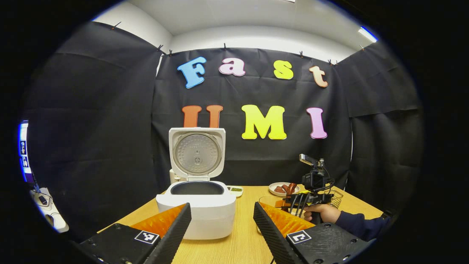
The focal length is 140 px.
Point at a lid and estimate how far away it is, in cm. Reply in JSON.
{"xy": [196, 143], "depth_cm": 51.9}
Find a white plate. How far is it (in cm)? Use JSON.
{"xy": [273, 185], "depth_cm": 77.3}
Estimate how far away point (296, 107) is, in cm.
91.1
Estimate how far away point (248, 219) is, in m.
0.43
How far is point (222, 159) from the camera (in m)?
0.55
